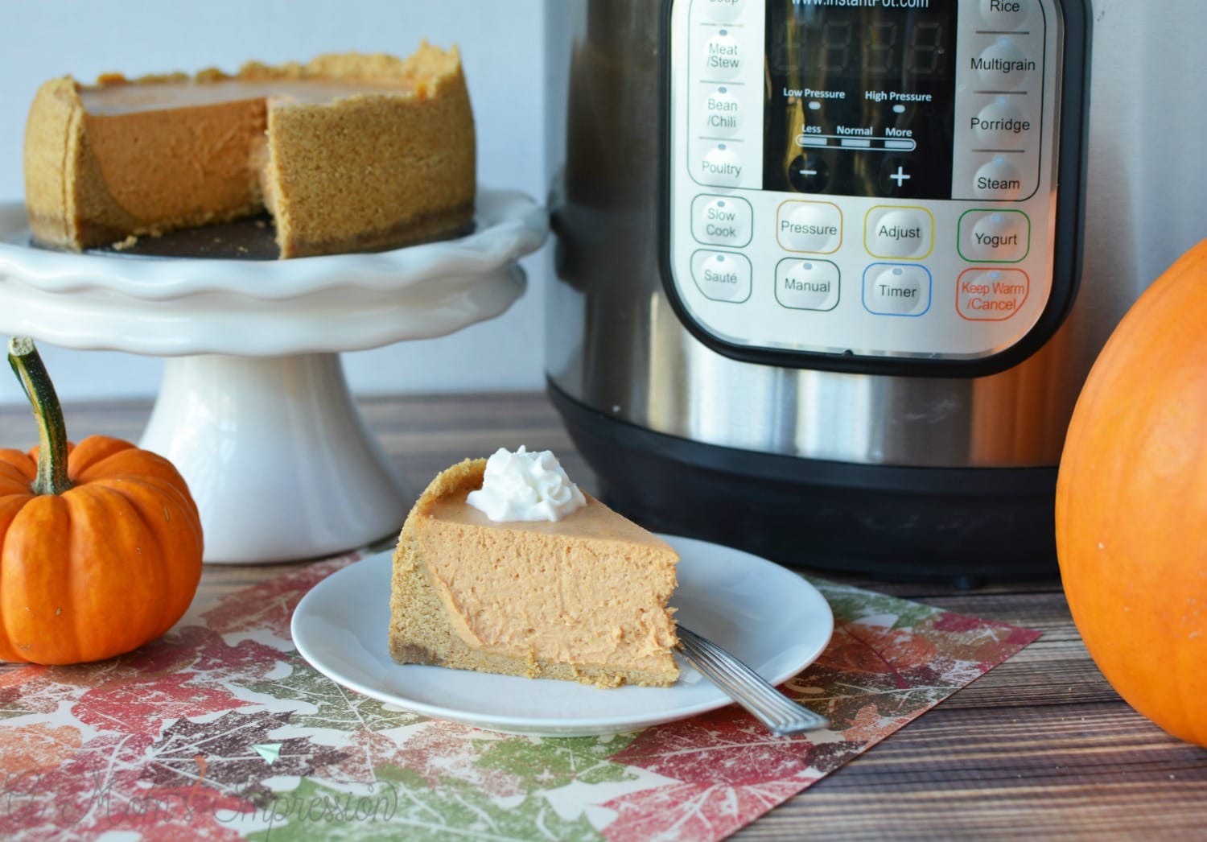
* **the green pumpkin stem at (43, 415) distance from viewpoint:** 71.1cm
* **nearer the camera, the whipped cream dollop at (525, 487) or the point at (364, 520):** the whipped cream dollop at (525, 487)
* **camera range to the silver fork at (747, 687):** 64.7cm
* **camera-to-white plate at (547, 704) distance:** 66.5cm
